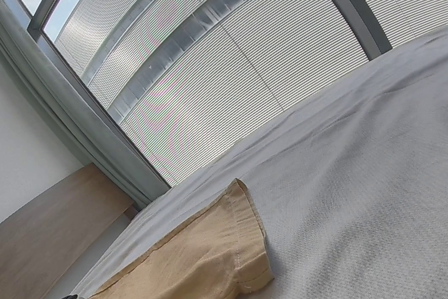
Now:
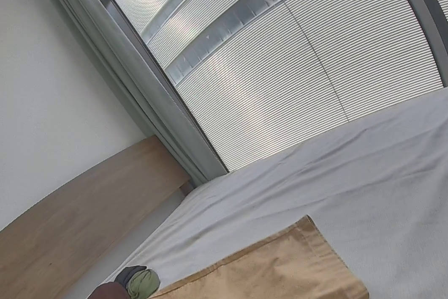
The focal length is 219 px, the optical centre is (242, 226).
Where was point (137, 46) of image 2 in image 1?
[67, 77]
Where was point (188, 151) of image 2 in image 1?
[127, 174]
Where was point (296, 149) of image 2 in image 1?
[229, 151]
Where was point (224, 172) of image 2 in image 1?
[167, 190]
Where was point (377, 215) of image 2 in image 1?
[290, 171]
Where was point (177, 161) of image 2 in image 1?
[118, 186]
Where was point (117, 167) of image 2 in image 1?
[54, 199]
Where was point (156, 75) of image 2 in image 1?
[89, 104]
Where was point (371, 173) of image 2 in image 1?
[290, 140]
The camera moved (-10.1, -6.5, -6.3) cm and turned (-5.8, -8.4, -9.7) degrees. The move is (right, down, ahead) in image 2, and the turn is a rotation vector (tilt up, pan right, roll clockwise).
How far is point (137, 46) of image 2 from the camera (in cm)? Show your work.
Match in image 1: (67, 77)
Lens distortion: too large to triangulate
Estimated depth ≈ 106.5 cm
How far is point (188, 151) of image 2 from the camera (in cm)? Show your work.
Match in image 1: (127, 174)
Lens distortion: too large to triangulate
Estimated depth ≈ 132.1 cm
